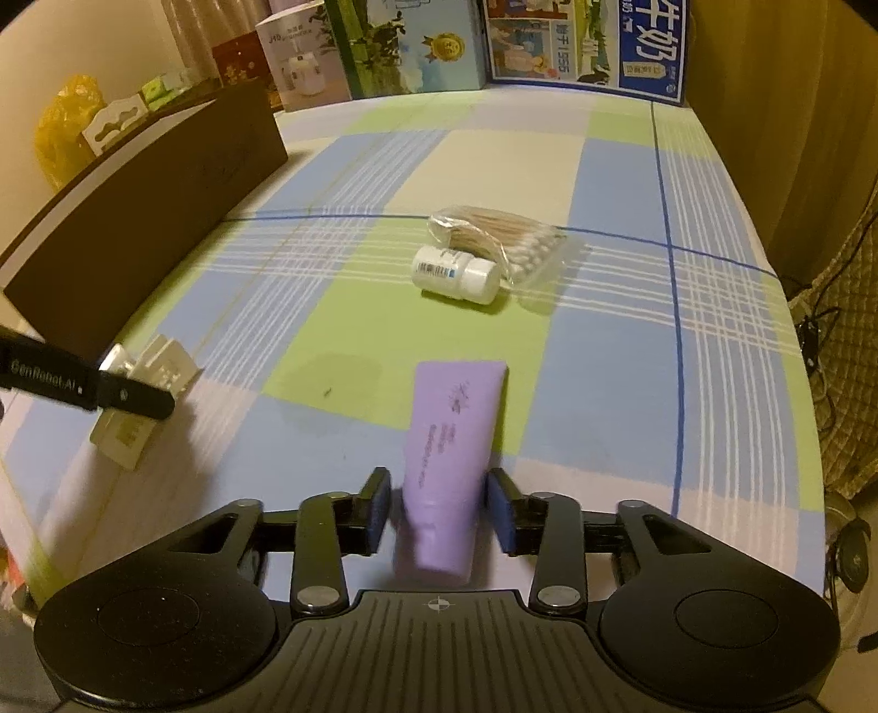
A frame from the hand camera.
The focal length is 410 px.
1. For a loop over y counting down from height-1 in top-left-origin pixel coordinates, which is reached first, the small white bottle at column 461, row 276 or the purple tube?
The purple tube.
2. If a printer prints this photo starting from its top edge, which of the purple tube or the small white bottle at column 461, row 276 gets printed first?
The small white bottle.
